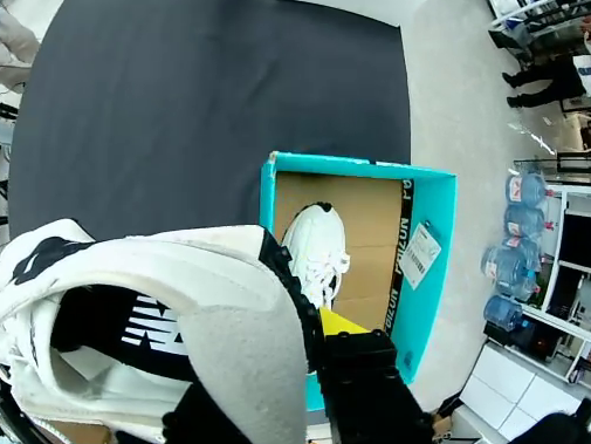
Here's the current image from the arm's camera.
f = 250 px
Comparing how far the surface at (100, 203) and the surface at (485, 281) are from the camera, the nearer is the surface at (100, 203).
Between the surface at (267, 251) and the shoebox located at (421, 223), the distance is 367 mm.
Between the surface at (480, 197) and the surface at (485, 281), the distance is 782 mm.
From where the picture was taken, the surface at (133, 138) is about 356 mm away.
Comparing the surface at (481, 270) with the shoebox located at (421, 223), the object at greater depth is the surface at (481, 270).
